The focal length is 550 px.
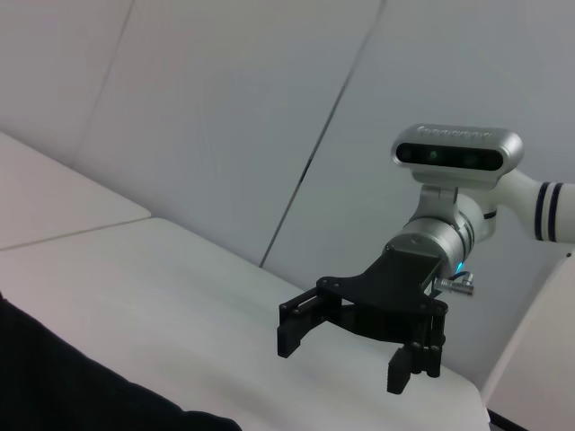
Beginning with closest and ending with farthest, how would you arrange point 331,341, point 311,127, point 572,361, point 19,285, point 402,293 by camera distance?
point 402,293, point 19,285, point 331,341, point 311,127, point 572,361

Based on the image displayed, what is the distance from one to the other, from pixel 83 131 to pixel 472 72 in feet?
2.172

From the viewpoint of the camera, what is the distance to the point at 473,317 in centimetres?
87.0

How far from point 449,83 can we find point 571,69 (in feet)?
0.553

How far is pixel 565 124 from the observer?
2.649 ft

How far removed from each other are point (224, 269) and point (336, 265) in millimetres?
195

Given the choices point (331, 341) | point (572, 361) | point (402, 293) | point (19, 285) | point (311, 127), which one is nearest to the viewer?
point (402, 293)

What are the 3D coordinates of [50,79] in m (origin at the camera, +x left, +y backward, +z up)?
(0.410, -0.981, 0.249)

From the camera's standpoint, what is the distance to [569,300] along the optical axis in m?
1.175

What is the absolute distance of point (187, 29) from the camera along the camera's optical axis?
0.921 metres

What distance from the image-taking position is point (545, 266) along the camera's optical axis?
0.842 metres

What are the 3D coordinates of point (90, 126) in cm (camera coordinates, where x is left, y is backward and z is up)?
(34.0, -98.1, 16.6)

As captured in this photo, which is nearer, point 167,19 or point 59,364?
point 59,364

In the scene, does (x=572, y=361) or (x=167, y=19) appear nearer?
(x=167, y=19)

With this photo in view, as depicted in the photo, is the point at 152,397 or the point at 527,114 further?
the point at 527,114

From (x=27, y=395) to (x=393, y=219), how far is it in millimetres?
623

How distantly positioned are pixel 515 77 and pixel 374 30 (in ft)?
0.725

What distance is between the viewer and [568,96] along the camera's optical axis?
2.632ft

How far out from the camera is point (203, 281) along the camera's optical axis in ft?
2.493

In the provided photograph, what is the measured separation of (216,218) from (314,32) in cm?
34.8

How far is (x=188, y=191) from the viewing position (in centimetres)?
96.0

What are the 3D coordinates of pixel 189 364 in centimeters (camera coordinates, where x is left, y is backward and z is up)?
(9.1, -54.0, -14.3)

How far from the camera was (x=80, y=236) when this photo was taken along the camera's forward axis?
0.721 metres
